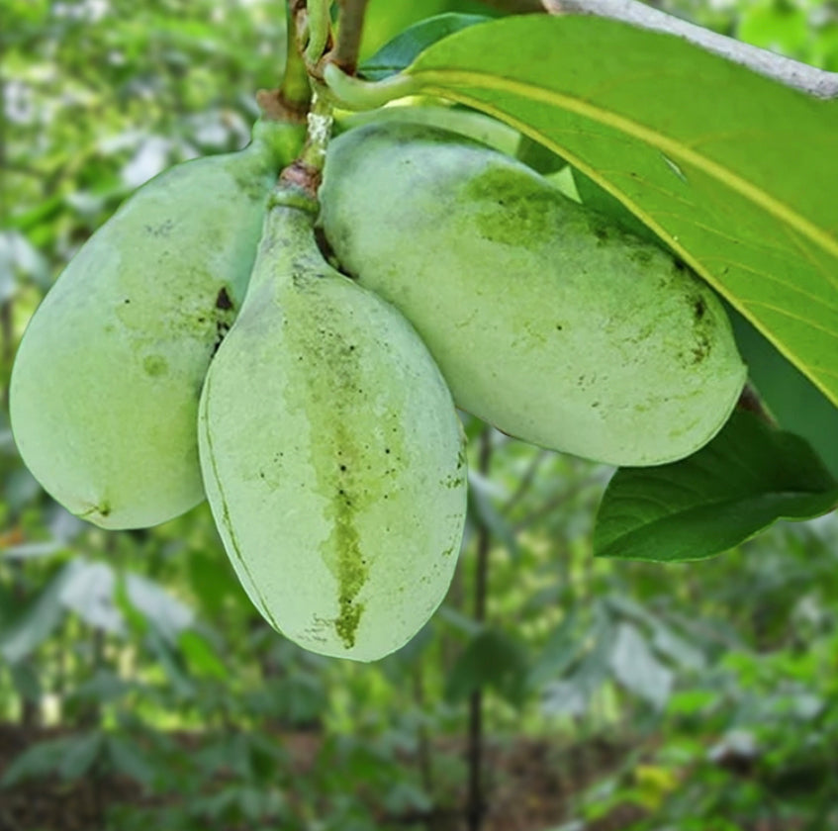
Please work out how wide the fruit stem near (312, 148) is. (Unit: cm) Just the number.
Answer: 0.5
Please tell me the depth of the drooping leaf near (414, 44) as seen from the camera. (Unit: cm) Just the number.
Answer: 42.9
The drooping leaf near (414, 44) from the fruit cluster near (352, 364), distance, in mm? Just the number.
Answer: 107
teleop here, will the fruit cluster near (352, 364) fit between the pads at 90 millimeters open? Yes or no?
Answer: no
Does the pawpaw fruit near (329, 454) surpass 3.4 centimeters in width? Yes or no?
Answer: yes
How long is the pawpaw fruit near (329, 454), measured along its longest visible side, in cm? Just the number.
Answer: 9.9
